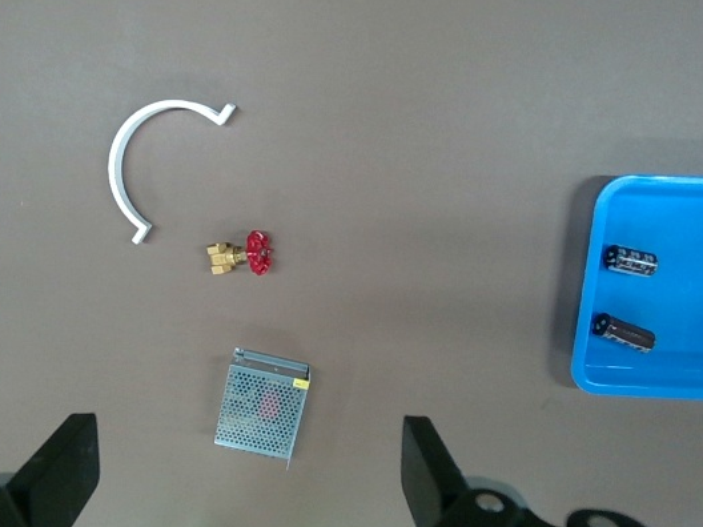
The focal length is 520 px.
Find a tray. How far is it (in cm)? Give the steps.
Location: (651, 205)
Edge pixels: (637, 176), (637, 395)
Span in the image = 395 - 176 = 219 px
Physical span: about 26.4 cm
Depth = focal length * physical span / span in the image = 520 * 26.4 / 219 = 62.7 cm
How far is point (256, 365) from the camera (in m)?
0.633
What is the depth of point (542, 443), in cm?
66.6
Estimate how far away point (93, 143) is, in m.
0.618
